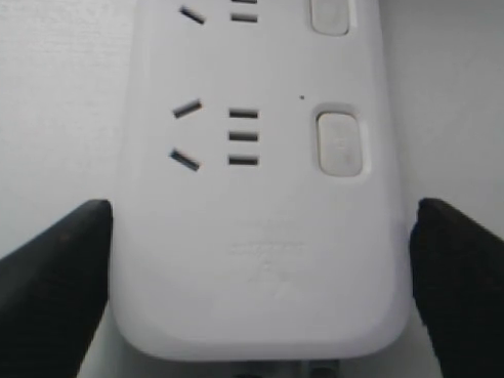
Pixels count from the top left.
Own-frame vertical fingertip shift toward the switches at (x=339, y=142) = Up
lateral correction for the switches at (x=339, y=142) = 1.7 cm to the right
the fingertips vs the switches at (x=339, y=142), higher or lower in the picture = Lower
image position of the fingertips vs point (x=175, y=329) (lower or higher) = Higher
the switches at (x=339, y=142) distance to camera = 12.2 cm
